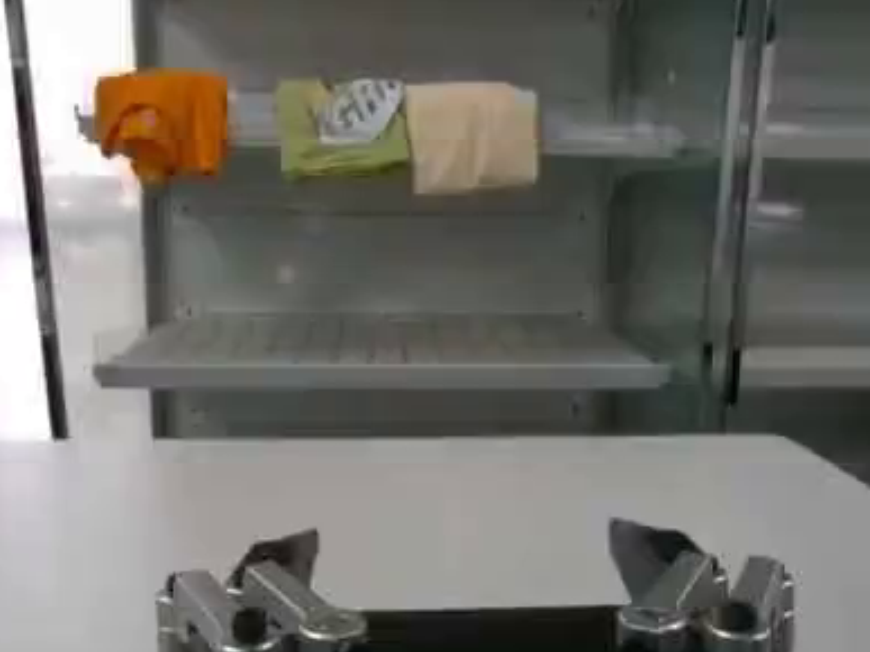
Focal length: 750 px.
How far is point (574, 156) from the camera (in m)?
1.13
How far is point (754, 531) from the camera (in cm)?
47.8
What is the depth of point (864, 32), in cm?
148.8
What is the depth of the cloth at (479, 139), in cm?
111.9
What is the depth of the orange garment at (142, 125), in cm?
107.3
